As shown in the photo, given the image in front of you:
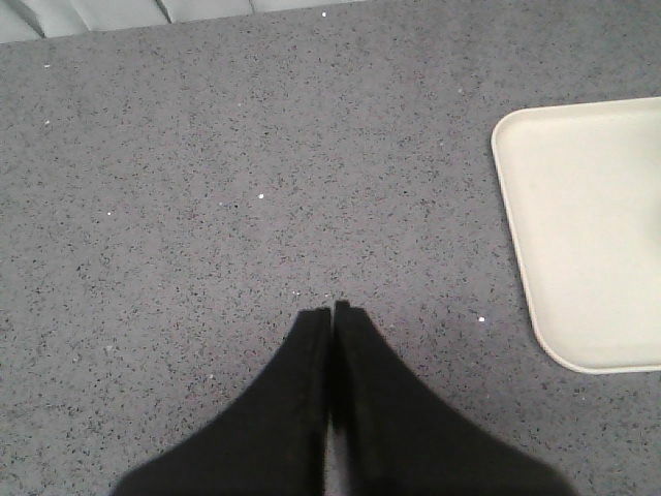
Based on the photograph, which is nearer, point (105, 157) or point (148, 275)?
point (148, 275)

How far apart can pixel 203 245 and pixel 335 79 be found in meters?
0.205

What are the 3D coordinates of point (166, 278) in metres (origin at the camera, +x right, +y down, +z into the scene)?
(-0.131, 0.043, 0.406)

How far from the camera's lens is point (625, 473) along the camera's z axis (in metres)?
0.315

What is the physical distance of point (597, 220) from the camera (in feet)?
1.292

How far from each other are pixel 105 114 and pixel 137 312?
0.213 meters

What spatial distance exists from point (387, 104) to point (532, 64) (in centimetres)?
14.0

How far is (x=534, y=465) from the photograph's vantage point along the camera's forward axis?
0.062 metres

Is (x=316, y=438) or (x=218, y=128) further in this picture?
(x=218, y=128)

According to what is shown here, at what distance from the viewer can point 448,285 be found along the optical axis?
38.3 cm

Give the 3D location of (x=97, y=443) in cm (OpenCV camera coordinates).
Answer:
(-16.1, 15.1, 35.3)

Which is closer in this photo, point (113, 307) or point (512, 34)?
point (113, 307)

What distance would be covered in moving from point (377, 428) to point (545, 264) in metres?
0.347

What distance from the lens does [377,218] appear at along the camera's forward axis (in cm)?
41.5

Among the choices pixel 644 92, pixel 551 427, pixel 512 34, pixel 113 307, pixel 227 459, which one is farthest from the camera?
pixel 512 34

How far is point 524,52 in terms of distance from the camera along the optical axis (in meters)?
0.484

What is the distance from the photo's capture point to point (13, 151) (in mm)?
483

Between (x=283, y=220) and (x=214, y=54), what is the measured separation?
21.2 centimetres

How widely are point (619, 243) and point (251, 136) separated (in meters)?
0.316

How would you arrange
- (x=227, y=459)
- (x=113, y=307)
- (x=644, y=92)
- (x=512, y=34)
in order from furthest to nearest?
1. (x=512, y=34)
2. (x=644, y=92)
3. (x=113, y=307)
4. (x=227, y=459)

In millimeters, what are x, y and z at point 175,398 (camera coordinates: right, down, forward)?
(-111, 123, 362)

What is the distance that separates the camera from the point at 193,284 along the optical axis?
0.402 m

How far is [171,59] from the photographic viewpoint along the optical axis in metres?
0.522
